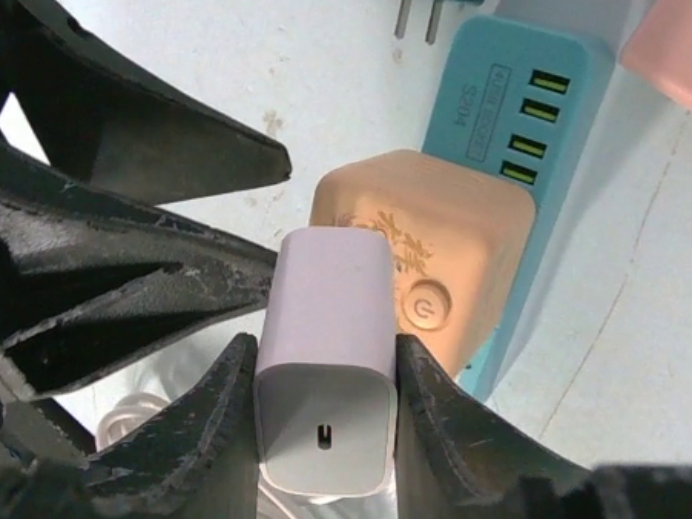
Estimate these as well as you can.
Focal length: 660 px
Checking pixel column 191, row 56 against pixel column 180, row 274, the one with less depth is pixel column 180, row 274.
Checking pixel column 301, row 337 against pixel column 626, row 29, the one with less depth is pixel column 301, row 337.
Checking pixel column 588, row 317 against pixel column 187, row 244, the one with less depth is pixel column 187, row 244.
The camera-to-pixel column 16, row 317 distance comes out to 16.6 centimeters.
